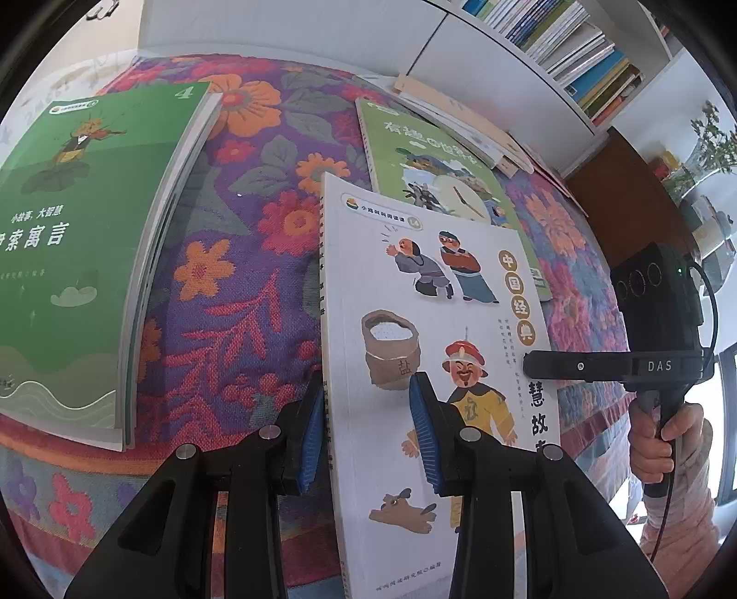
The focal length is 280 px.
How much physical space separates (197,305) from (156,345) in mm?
25

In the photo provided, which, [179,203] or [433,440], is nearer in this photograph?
[433,440]

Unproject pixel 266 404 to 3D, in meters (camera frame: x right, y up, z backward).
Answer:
(-0.039, -0.039, -0.104)

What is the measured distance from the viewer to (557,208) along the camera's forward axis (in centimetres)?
37.6

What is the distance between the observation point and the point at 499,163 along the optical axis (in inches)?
11.79

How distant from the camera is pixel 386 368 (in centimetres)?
12.5

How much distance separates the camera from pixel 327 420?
104 mm

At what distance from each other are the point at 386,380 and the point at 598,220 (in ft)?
2.318

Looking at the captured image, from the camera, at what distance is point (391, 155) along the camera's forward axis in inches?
8.20

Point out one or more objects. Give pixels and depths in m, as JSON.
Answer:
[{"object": "clock illustration", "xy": [437, 184], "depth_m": 0.215}]

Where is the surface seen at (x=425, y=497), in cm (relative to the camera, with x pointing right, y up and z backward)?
(2.8, -8.7, -10.7)

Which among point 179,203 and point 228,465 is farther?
point 179,203

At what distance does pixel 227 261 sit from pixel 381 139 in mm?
174

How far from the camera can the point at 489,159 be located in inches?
11.06

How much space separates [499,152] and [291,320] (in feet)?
1.168

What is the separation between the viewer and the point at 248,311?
11.5 centimetres

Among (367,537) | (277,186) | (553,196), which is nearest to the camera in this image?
(367,537)

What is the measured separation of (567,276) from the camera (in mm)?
273
